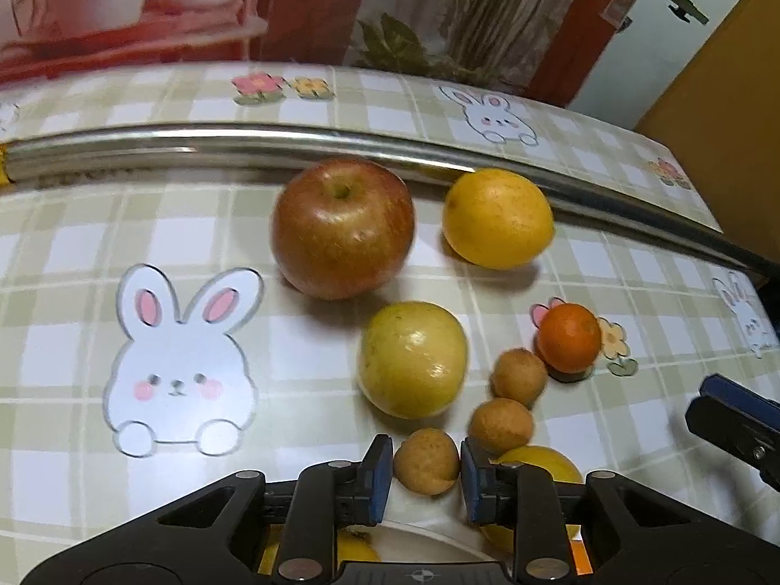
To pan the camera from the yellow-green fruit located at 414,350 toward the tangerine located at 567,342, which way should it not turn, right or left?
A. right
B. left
B
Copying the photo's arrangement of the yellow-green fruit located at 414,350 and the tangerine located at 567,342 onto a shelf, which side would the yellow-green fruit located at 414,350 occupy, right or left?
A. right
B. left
B
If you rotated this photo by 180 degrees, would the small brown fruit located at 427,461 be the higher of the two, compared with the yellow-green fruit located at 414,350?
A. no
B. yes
B
